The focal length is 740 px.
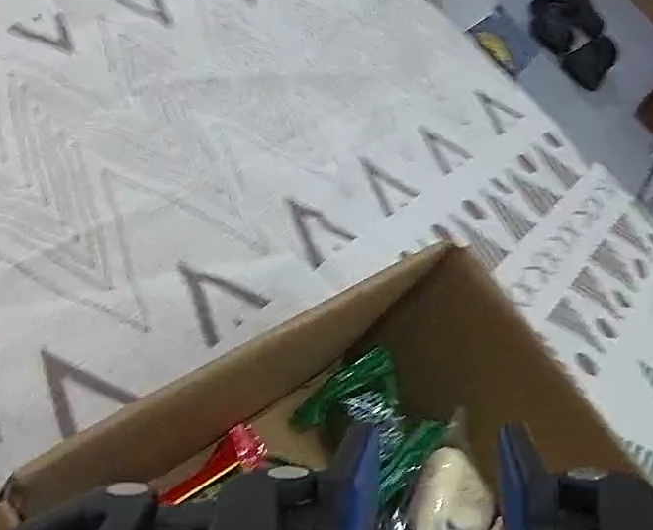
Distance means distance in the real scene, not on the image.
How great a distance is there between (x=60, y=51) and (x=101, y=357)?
0.187m

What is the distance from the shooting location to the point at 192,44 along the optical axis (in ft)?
1.420

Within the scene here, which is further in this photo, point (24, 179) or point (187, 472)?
point (24, 179)

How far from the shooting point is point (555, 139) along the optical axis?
22.31 inches

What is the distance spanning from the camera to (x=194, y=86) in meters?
0.410

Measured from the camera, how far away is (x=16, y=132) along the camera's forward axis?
331 mm

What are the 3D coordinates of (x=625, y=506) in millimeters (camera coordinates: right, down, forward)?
(38, 32, 86)

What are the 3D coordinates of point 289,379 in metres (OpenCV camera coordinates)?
(-0.015, 0.043, 0.278)

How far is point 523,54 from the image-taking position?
1.617 metres

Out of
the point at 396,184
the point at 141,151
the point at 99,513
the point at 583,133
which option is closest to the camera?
the point at 99,513

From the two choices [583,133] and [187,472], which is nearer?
[187,472]

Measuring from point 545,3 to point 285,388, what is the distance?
1.718 metres

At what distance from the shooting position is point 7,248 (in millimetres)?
292

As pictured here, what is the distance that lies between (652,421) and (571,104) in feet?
4.341

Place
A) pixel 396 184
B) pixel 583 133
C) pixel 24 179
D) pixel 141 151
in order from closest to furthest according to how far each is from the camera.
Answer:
1. pixel 24 179
2. pixel 141 151
3. pixel 396 184
4. pixel 583 133

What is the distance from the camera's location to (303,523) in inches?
3.78

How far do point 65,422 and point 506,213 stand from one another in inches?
13.05

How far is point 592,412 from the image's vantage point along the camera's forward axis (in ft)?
0.850

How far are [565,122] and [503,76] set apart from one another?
104.7cm

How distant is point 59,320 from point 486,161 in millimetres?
333

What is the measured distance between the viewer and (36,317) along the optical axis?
28.0 centimetres

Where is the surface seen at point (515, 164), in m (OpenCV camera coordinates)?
(0.139, -0.075, 0.528)

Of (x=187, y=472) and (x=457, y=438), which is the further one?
(x=457, y=438)
